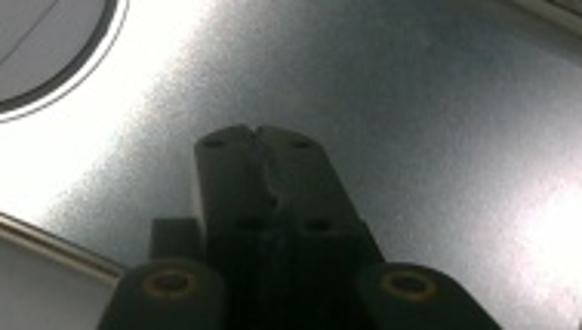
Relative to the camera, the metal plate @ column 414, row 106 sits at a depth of 13 cm.
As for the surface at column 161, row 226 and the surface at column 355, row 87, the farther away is the surface at column 355, row 87.
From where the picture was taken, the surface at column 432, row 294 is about 8 cm away.
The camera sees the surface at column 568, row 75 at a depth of 14 cm.
